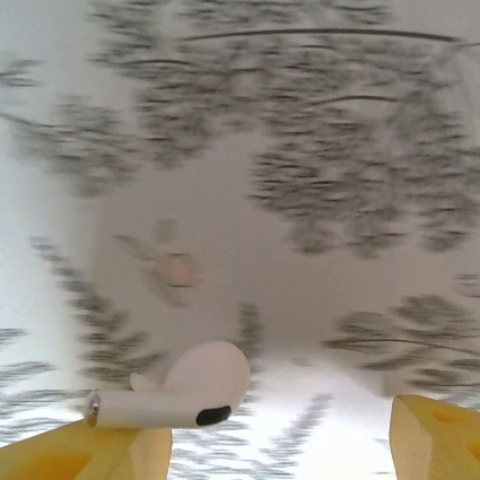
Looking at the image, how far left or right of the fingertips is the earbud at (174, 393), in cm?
2.0 centimetres to the left
